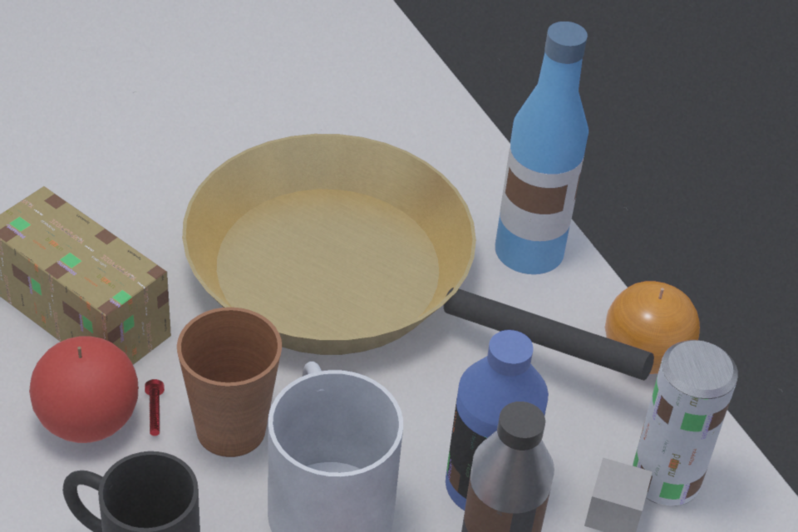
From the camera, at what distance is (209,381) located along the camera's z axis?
1098 millimetres

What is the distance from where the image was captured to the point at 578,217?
2.260 metres

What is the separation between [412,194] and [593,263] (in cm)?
16.7

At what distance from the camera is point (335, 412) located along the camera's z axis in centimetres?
112.9

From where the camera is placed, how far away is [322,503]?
105.8 centimetres

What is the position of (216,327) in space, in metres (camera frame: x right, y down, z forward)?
(-0.134, 0.045, 1.153)

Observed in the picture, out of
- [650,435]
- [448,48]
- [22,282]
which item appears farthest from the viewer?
[448,48]

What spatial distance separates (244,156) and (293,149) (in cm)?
4.5

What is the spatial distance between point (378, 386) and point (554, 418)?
0.617 feet

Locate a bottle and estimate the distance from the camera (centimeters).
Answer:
[544, 160], 123.4 centimeters

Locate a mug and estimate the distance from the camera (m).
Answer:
[334, 441], 1.153 m

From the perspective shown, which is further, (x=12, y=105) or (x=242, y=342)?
(x=12, y=105)

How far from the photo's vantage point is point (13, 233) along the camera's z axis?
1.215m

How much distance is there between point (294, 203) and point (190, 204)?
0.106 meters

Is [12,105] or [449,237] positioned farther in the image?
[12,105]

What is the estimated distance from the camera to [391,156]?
1.361 m

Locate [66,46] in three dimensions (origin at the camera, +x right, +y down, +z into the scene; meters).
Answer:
(-0.317, -0.210, 1.499)

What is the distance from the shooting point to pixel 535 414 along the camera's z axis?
3.323 ft

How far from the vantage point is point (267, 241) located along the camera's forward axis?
4.356 feet
